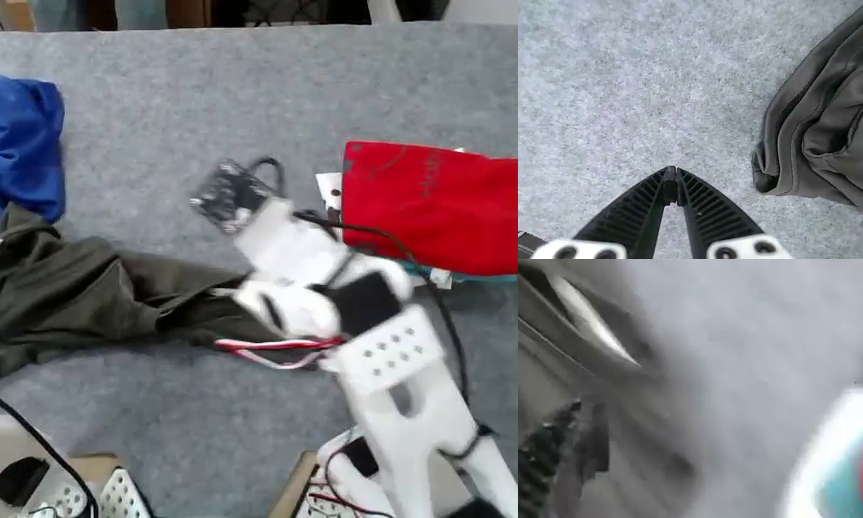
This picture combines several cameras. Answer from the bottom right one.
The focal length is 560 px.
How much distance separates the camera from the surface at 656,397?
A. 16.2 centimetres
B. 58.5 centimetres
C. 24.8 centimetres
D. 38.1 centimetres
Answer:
C
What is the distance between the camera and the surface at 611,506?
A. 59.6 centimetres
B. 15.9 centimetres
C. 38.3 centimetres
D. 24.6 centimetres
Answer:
D
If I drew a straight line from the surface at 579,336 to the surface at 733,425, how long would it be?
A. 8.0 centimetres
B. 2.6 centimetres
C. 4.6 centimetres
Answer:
A
